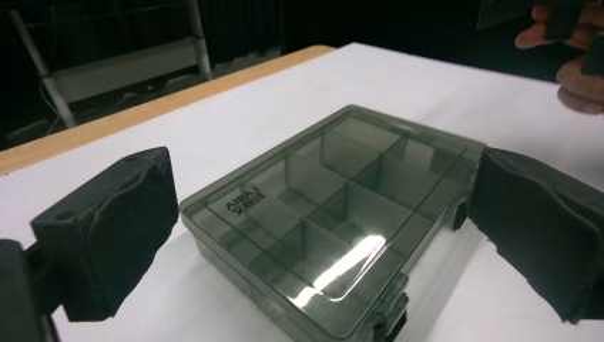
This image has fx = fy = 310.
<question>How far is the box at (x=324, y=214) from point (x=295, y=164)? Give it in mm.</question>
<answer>About 58 mm apart.</answer>
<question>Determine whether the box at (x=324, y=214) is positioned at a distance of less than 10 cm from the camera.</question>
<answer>no</answer>
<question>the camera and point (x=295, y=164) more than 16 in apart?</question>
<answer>no</answer>
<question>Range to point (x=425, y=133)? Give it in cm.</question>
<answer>Around 27.4 cm.</answer>
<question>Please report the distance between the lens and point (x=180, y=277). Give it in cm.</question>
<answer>The depth is 21.1 cm.</answer>
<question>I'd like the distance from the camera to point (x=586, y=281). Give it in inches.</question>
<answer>2.3 in.</answer>
